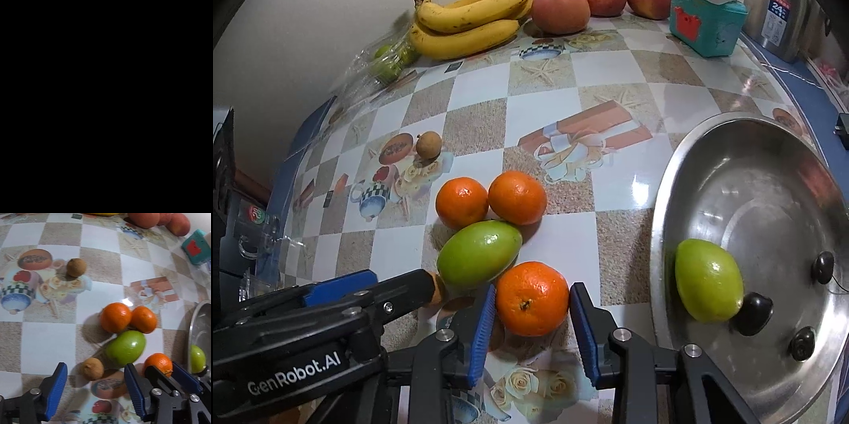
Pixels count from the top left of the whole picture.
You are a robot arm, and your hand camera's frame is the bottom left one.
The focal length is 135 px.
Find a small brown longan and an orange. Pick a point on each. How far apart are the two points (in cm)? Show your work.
Small brown longan: pixel (92, 368), depth ≈ 13.7 cm
Orange: pixel (158, 364), depth ≈ 13.8 cm
Gap across the image ≈ 7.5 cm
Depth gap = 13.8 - 13.7 = 0.1 cm
Total distance = sqrt(gap across the image^2 + depth gap^2) = sqrt(7.5^2 + 0.1^2) = 7.5 cm
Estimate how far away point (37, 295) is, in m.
0.16
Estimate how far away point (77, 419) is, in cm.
14.2
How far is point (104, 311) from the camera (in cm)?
14.7
